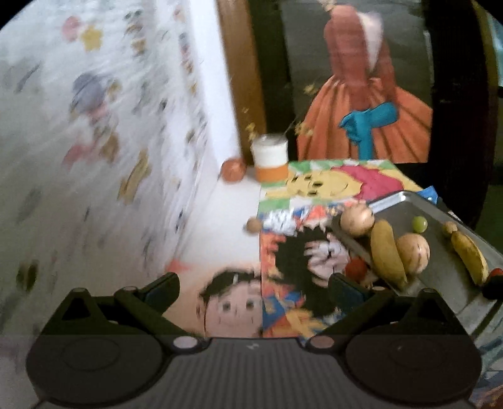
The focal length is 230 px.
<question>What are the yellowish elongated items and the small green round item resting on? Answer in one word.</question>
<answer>Tray</answer>
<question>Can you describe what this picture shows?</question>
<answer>A black gripper faces a table with a colourful cartoon-print covering, a grey metal tray of fruit and vegetable-like items, and a picture of a figure in an orange dress behind it.</answer>
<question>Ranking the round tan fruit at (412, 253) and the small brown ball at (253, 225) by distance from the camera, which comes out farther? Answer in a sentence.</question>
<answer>Between the round tan fruit at (412, 253) and the small brown ball at (253, 225), the greater distance from the camera belongs to the small brown ball.</answer>
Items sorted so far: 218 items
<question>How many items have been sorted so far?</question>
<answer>So far, 218 items have been sorted.</answer>
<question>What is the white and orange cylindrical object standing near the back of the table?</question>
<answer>It looks like a small container or jar with a white upper part and an orange lower part.</answer>
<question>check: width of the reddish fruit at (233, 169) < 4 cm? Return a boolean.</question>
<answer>False</answer>
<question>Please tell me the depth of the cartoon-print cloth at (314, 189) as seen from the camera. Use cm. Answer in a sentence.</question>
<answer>Seen from the camera, the cartoon-print cloth at (314, 189) lies at a depth of 50.0 cm.</answer>
